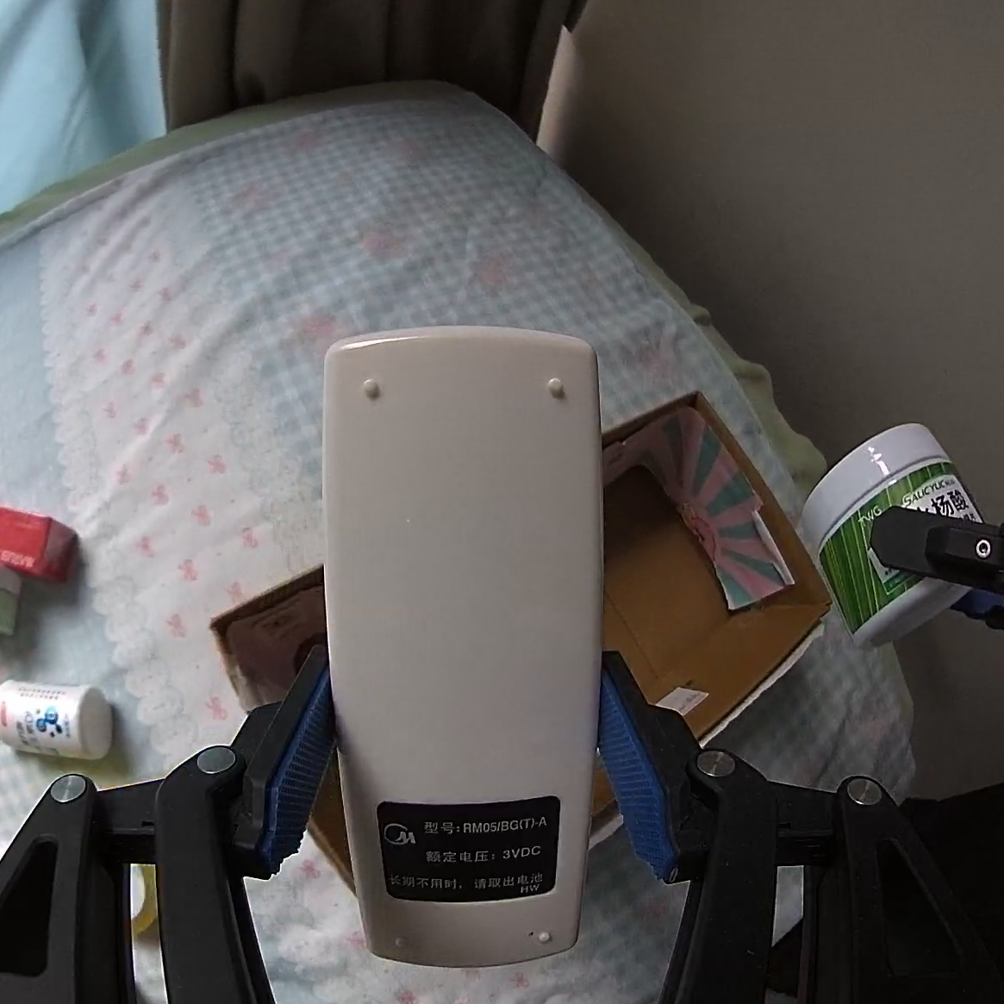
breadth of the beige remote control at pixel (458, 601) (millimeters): 54
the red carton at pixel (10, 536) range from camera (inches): 10.5
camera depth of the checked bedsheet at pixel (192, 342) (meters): 0.368
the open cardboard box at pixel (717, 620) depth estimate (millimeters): 357
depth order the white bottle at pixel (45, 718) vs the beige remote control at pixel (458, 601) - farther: white bottle
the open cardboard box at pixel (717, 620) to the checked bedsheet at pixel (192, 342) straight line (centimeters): 45.9
